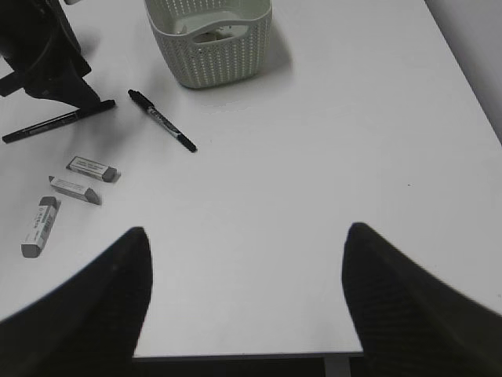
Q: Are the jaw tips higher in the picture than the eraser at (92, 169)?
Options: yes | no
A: no
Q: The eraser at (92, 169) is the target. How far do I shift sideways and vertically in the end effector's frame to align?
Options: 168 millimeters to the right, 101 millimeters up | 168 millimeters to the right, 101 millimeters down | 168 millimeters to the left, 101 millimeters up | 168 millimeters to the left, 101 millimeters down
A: 168 millimeters to the left, 101 millimeters down
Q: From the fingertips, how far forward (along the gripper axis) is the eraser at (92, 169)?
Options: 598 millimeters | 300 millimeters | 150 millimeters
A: 300 millimeters
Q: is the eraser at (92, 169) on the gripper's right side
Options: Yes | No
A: No
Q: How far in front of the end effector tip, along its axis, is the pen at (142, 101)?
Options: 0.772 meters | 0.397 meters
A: 0.397 meters
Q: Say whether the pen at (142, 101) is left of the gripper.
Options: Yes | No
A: Yes
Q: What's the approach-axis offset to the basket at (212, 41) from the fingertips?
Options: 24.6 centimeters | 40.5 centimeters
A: 40.5 centimeters
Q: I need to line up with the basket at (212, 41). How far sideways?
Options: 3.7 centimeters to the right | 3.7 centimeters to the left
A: 3.7 centimeters to the left
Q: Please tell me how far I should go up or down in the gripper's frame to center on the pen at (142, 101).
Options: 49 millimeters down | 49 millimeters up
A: 49 millimeters down
